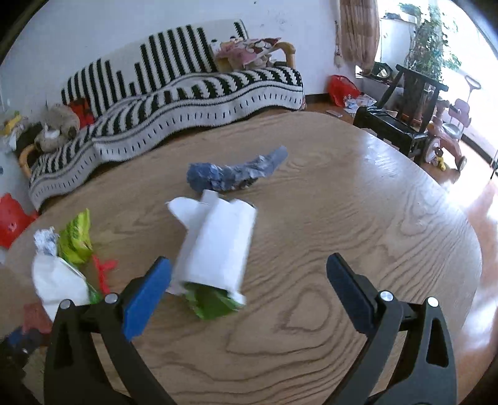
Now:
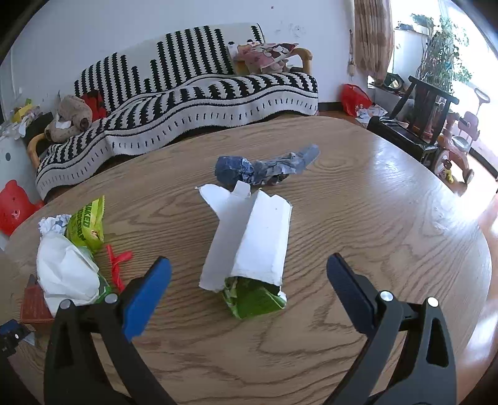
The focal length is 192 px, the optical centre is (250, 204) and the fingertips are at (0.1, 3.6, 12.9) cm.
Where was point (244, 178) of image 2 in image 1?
[214, 185]
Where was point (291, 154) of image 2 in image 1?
[259, 158]
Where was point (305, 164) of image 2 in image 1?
[274, 167]
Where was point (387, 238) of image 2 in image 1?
[361, 239]
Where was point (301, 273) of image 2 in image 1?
[265, 277]
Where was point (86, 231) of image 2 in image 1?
[76, 242]
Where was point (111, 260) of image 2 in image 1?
[97, 269]
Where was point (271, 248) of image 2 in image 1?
[225, 255]
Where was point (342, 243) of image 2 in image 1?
[310, 246]
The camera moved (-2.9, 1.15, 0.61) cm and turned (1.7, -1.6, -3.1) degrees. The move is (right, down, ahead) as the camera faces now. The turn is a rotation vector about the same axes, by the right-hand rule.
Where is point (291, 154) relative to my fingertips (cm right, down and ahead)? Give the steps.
Same point in image 1: (259, 158)
Lens distortion: too large to triangulate
Depth: about 21.7 cm
Right of the camera: about 4.9 cm
Down from the camera: about -5.8 cm
From the fingertips = (right, down, depth) - fingertips = (4.9, -5.8, 21.7) - (0.1, 3.6, 12.9) = (4.8, -9.4, 8.8) cm
Would the fingertips close on that exact spot? no
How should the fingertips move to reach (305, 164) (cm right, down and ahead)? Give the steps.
Same point in image 1: (274, 167)
Lens distortion: too large to triangulate
Depth: about 21.7 cm
Right of the camera: about 6.6 cm
Down from the camera: about -4.7 cm
From the fingertips = (right, down, depth) - fingertips = (6.6, -4.7, 21.7) - (0.1, 3.6, 12.9) = (6.5, -8.3, 8.8) cm
Would the fingertips close on that exact spot? no
